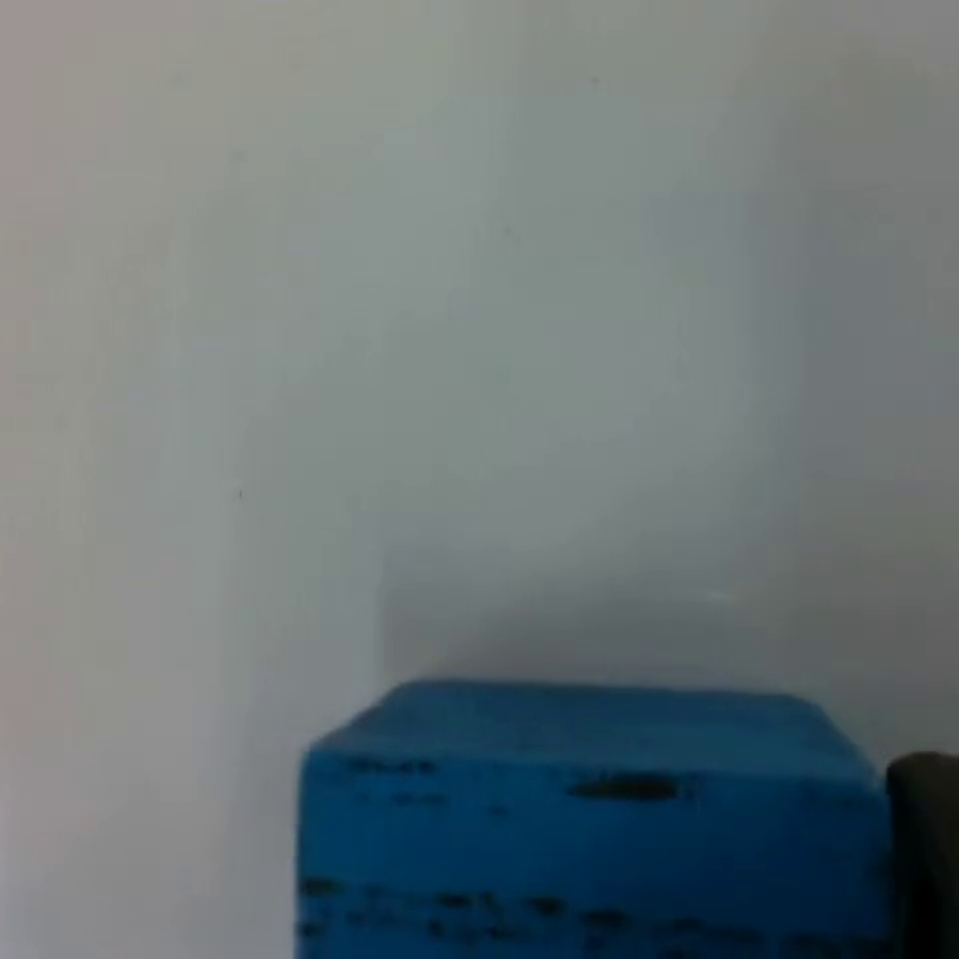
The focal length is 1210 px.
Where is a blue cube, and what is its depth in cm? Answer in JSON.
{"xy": [482, 818], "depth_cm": 10.1}
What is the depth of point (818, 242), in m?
0.148
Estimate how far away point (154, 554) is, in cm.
16.0
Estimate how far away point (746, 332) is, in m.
0.149
